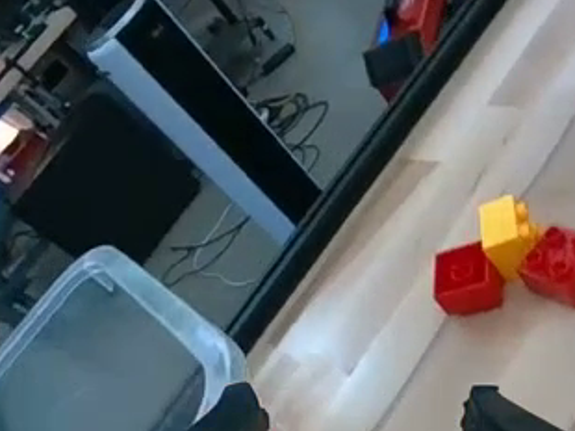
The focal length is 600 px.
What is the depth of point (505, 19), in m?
0.474
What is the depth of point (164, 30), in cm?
104.3
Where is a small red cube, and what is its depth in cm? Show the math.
Pixel: (468, 281)
Edge pixels: (459, 248), (475, 313)
Size in pixels = sqrt((475 - 459)^2 + (313 - 248)^2) = 67 px
Physical size ≈ 3.7 cm
Depth = focal length * physical size / size in pixels = 600 * 3.7 / 67 = 33.1 cm
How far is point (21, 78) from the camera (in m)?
2.409
